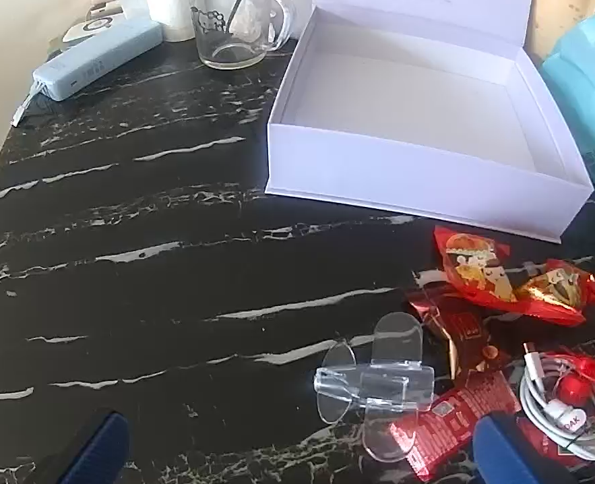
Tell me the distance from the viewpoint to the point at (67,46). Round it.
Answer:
about 44 centimetres
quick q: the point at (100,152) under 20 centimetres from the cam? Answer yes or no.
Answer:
no
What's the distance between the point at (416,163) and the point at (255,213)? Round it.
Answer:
about 11 centimetres
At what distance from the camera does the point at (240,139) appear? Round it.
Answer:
about 33 centimetres
